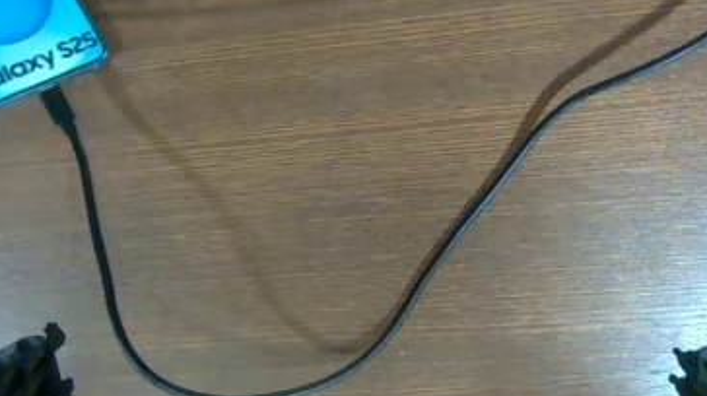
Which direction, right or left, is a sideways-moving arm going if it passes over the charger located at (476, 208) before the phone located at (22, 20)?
Left
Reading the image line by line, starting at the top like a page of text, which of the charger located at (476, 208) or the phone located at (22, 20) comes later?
The charger
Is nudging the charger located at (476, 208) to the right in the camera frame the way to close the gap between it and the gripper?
No
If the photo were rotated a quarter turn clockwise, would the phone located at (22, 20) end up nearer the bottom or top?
Top
